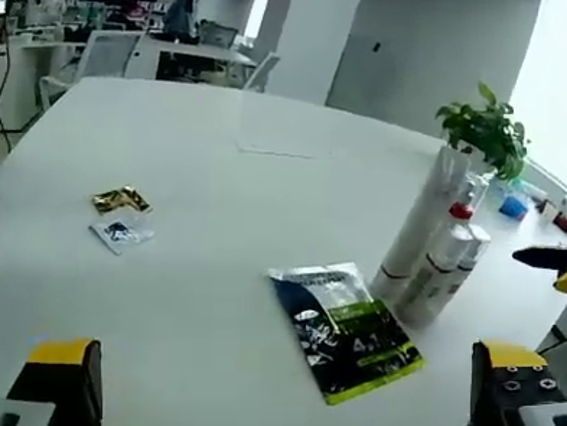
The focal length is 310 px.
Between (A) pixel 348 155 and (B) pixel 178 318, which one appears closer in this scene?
(B) pixel 178 318

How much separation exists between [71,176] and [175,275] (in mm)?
243

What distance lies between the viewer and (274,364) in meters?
0.23

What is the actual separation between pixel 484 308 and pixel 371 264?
196 mm

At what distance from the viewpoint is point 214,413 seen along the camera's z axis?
185 mm

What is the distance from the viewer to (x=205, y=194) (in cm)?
42.6

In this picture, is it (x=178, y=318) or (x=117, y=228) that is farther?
(x=117, y=228)

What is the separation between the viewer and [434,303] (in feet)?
1.01

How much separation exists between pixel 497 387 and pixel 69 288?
31.2 cm

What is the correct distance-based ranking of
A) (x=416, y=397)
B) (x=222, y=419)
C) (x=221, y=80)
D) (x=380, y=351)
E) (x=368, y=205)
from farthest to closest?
(x=221, y=80), (x=368, y=205), (x=380, y=351), (x=416, y=397), (x=222, y=419)

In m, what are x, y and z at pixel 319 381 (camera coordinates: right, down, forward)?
(0.030, 0.142, 0.229)

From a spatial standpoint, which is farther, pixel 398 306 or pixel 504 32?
pixel 504 32

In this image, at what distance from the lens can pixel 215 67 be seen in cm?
285.7

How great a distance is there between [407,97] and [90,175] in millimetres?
3264

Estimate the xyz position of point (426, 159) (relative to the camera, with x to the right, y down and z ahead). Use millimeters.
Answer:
(519, -193, 1015)

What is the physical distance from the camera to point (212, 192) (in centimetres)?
43.4

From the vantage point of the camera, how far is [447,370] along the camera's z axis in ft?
0.86

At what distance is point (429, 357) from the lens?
0.898 ft

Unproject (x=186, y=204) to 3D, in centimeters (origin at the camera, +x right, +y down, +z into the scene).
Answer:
(-12.8, -1.1, 39.2)

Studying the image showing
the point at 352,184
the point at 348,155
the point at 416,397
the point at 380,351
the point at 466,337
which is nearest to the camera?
the point at 416,397

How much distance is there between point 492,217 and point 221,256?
775mm

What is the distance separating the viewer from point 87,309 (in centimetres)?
22.0

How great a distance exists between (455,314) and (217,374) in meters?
0.31
